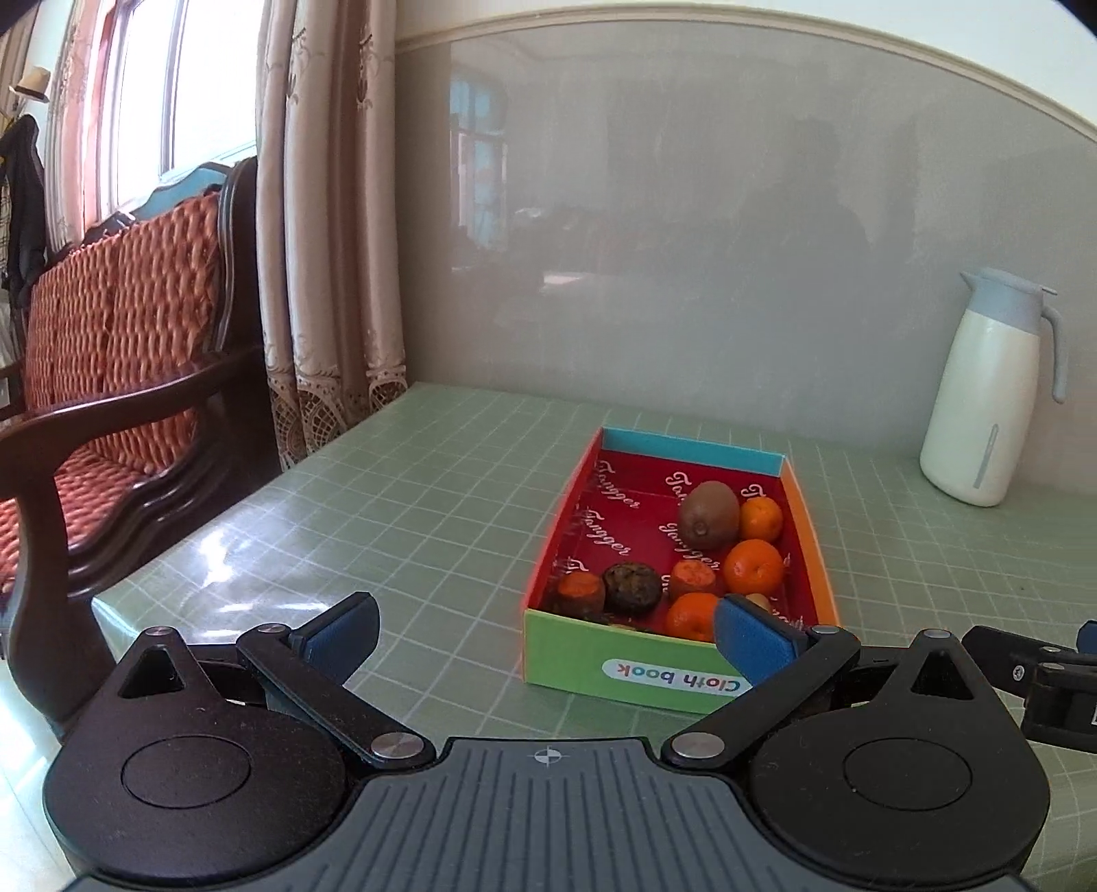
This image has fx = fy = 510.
After rotating the picture a whole turn, is the dark round fruit at column 634, row 587 on the left or right of the white thermos jug at column 984, row 404?
Left.
Seen from the camera, does reaching the dark round fruit at column 634, row 587 from its left put the hand between the white thermos jug at column 984, row 404 and the dark round fruit at column 634, row 587?
No.
